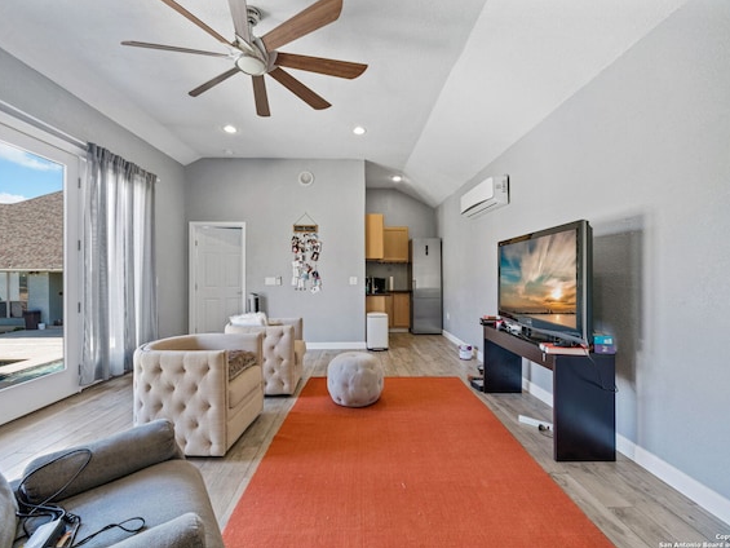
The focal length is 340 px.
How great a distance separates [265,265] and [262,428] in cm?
325

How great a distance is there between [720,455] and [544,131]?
99.6 inches

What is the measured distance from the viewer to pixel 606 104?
2.30 meters

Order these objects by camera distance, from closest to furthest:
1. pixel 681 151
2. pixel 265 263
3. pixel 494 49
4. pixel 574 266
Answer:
1. pixel 681 151
2. pixel 574 266
3. pixel 494 49
4. pixel 265 263

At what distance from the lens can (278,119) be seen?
158 inches

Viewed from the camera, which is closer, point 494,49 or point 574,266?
point 574,266

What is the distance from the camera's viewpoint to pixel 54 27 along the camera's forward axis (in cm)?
248

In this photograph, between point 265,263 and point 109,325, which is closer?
point 109,325

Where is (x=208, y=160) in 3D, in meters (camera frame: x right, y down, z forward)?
(-2.54, -1.83, 5.42)

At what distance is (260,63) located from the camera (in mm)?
2296

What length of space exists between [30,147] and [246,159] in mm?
2905

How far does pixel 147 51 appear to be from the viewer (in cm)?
277

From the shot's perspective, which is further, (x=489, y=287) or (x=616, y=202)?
(x=489, y=287)

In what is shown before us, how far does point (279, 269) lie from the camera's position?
17.8 feet

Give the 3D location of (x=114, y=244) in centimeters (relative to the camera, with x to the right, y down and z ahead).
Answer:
(-284, -33, 375)

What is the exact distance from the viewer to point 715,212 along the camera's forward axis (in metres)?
1.66

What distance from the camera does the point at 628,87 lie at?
2.12 meters

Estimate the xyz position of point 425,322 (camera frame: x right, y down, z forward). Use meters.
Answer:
(1.19, 0.96, 6.71)

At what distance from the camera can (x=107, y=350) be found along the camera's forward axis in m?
3.55

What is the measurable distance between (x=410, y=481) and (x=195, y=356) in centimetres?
147

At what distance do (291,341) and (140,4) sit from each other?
9.21ft

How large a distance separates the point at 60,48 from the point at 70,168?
3.37ft

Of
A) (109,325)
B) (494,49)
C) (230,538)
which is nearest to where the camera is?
(230,538)
